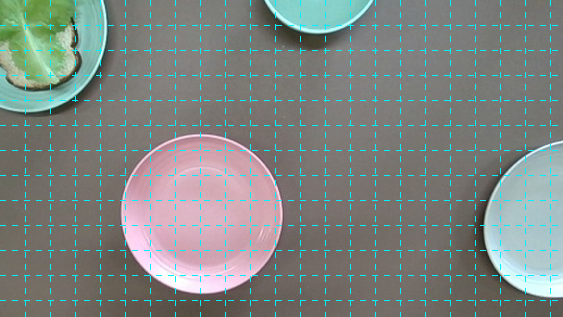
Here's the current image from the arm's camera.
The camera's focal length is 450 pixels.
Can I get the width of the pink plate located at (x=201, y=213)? 19.9cm.
